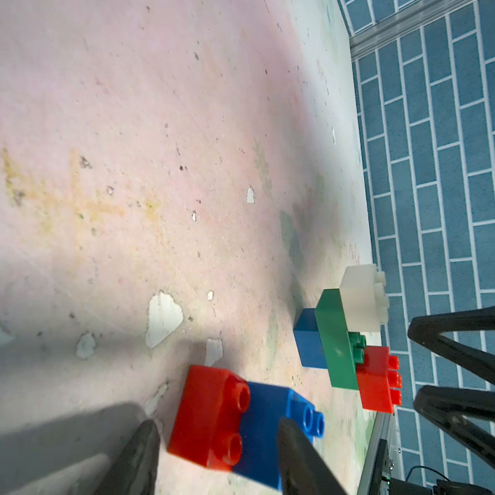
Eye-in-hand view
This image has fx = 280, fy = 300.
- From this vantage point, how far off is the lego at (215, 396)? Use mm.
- 98 millimeters
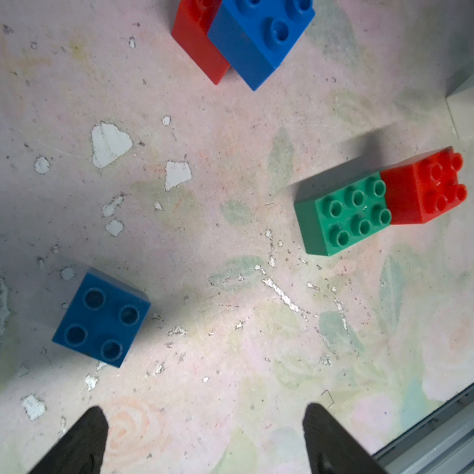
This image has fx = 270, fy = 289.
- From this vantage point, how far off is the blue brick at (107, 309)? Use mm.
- 118 millimeters
